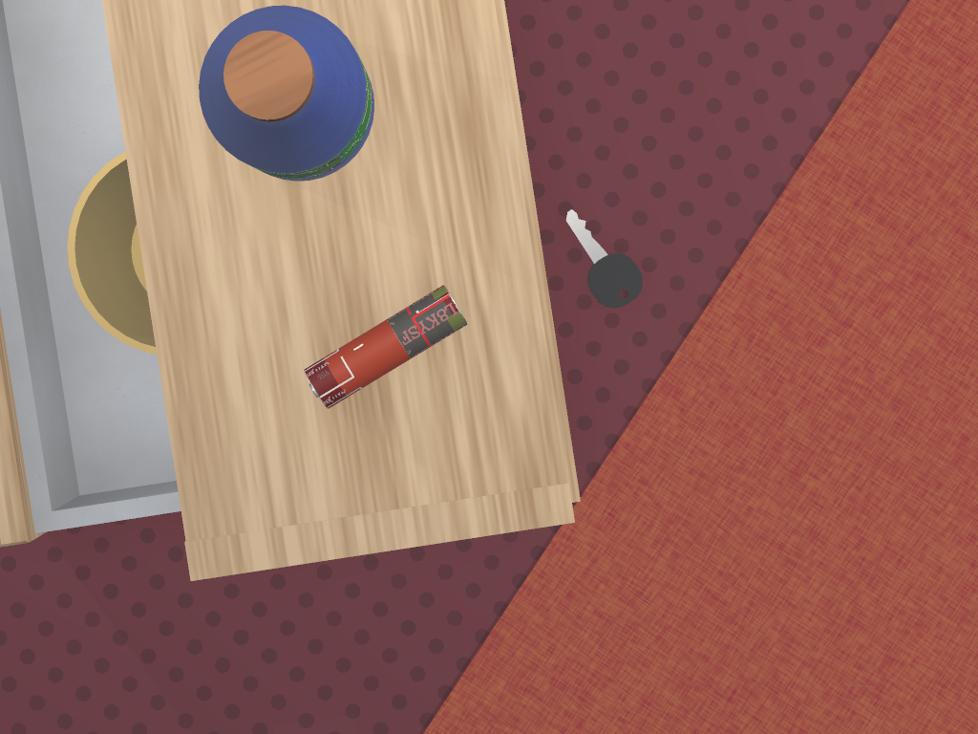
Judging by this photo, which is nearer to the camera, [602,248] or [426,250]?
[426,250]

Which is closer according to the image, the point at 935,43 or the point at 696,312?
the point at 696,312

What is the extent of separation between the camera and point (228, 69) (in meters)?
1.278

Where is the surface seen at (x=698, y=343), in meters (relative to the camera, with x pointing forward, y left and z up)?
(2.652, -0.146, 0.016)

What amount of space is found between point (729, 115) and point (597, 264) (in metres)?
0.097

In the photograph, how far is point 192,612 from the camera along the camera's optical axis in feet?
6.060

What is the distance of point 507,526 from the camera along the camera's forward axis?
151.3 centimetres

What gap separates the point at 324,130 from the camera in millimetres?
1351

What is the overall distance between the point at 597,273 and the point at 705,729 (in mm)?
876

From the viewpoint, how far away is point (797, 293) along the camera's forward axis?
265.1cm

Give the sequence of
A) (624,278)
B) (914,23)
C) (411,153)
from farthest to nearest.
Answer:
(914,23) → (624,278) → (411,153)

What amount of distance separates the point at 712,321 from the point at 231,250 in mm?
1170

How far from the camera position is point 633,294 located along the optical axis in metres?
1.840

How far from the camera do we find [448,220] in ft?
4.957

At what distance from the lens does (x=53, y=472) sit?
158.6 centimetres

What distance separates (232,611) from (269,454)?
347 millimetres

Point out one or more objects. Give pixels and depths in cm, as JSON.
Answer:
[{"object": "battery", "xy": [385, 347], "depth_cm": 149.4}]

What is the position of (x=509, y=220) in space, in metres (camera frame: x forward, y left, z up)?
(1.511, -0.008, 0.058)
